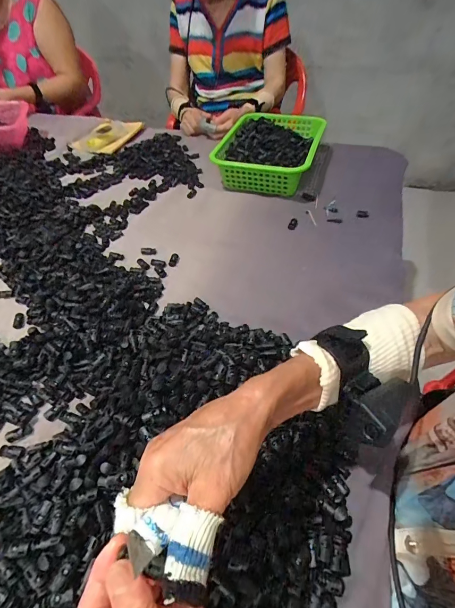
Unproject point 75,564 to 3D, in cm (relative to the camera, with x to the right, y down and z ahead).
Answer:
(-13.9, 23.6, 29.8)

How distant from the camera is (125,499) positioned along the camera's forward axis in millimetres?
197

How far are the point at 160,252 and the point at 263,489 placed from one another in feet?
1.455

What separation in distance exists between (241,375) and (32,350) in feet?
0.942

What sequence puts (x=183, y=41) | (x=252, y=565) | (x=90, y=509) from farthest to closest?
1. (x=183, y=41)
2. (x=90, y=509)
3. (x=252, y=565)

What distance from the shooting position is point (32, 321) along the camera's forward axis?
1.663ft

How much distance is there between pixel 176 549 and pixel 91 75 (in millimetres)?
1657

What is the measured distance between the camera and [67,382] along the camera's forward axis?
1.410ft

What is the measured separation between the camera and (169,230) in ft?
2.228

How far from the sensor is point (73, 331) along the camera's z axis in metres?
0.467

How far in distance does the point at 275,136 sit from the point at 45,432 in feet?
2.467

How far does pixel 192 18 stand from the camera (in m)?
1.004

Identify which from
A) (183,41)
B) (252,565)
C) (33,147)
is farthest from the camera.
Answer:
(183,41)

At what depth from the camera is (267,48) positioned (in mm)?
951

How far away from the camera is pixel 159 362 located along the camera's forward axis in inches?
15.94

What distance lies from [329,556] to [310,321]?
33.9 centimetres

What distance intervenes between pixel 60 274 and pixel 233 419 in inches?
18.11

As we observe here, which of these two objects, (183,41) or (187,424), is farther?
(183,41)

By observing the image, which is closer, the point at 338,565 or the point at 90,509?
the point at 338,565

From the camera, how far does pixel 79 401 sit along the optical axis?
42.4 cm

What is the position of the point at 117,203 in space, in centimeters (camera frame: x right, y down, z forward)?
(-25.0, -22.8, 74.1)

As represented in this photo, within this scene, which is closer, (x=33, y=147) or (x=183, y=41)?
(x=33, y=147)

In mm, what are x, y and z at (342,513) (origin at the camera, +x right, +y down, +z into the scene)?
(111, 201, 314)
